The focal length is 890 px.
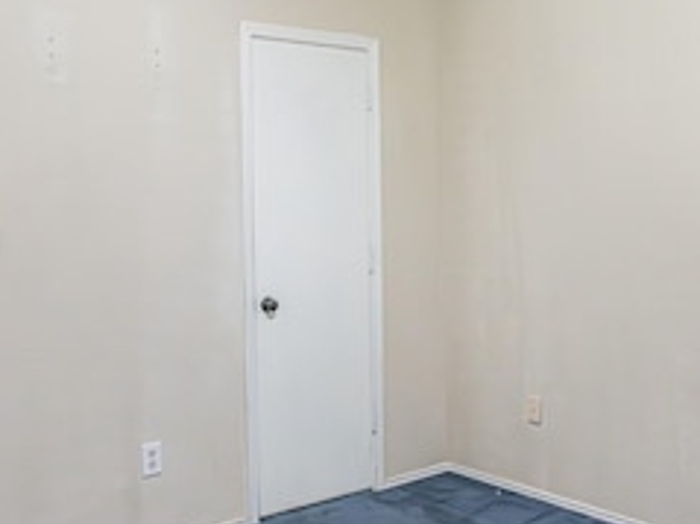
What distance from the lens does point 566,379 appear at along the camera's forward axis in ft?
12.5

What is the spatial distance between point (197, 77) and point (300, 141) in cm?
56

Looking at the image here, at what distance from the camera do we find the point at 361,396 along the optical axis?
4080 mm

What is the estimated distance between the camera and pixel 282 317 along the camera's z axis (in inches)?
150

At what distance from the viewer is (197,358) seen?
3546 millimetres

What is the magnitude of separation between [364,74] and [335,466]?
5.78ft

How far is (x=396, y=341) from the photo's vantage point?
4.20 meters

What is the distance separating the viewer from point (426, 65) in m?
4.24

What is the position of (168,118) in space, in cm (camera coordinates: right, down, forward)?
(-70, -56, 341)

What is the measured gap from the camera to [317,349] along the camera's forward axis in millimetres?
3922

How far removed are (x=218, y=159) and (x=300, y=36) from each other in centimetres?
67

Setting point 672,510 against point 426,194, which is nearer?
point 672,510

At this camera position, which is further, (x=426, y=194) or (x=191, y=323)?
(x=426, y=194)

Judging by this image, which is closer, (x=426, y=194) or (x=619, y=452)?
(x=619, y=452)

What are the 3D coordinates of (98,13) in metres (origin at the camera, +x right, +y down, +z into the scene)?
(-0.91, -0.91, 3.20)

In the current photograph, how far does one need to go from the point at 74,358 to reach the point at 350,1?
6.32 ft

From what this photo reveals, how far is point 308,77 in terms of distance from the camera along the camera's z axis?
12.5ft

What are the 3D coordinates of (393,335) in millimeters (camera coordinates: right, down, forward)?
(208, 332, 4190)

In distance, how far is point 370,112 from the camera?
159 inches

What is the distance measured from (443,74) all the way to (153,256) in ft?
5.67

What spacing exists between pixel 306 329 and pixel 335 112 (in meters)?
0.96
